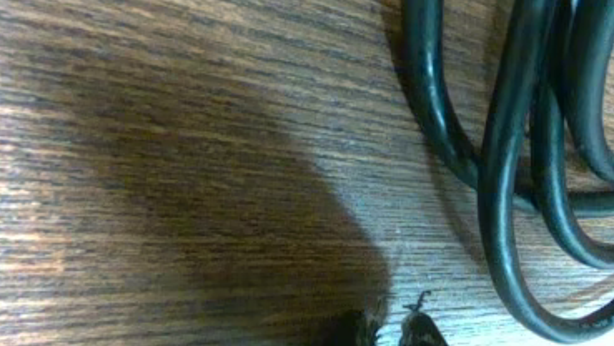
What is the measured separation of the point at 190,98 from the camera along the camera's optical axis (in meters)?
0.069

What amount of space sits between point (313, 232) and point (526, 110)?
39mm

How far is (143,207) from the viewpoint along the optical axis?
0.072 metres

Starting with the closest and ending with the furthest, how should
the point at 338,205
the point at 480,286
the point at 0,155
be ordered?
the point at 0,155
the point at 338,205
the point at 480,286

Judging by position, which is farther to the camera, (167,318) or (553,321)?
(553,321)

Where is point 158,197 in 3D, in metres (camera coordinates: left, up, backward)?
(0.018, -0.003, -0.073)

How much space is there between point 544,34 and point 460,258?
46 millimetres

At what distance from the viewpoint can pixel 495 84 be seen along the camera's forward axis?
0.084 m

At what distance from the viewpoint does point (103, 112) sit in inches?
2.59

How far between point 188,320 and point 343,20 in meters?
0.048

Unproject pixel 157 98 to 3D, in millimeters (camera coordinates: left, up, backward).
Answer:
(17, 9, -68)

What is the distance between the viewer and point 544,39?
0.258 ft

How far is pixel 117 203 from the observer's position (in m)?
0.071

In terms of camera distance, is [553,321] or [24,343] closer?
[24,343]

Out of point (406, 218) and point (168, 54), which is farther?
point (406, 218)

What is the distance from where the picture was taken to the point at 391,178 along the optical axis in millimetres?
88

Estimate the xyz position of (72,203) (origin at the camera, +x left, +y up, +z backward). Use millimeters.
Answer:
(27, -4, -69)

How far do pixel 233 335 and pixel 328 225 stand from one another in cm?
2.2

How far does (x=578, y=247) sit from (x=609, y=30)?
0.048 meters

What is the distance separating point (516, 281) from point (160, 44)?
0.075 metres

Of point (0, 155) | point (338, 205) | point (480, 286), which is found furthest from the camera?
point (480, 286)

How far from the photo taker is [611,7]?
0.069 m

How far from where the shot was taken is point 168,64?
0.218 feet
